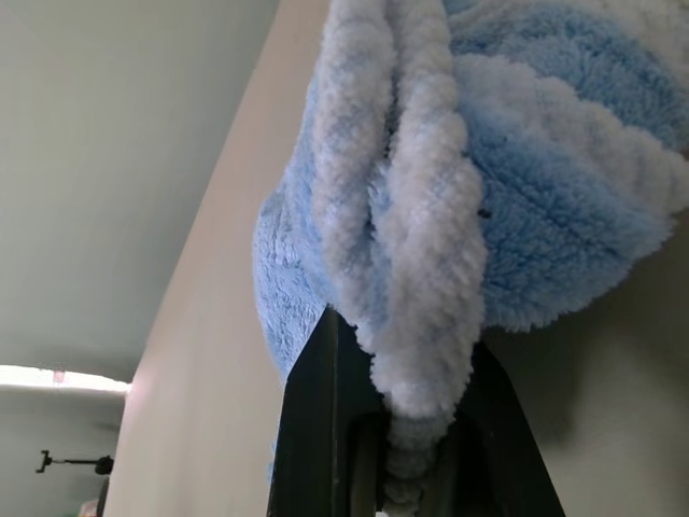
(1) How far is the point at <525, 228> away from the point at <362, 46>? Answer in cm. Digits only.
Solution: 3.5
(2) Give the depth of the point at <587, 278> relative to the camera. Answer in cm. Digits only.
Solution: 6.5
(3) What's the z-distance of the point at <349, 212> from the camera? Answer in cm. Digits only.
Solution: 5.9
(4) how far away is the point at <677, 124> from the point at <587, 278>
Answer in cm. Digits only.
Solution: 2.9
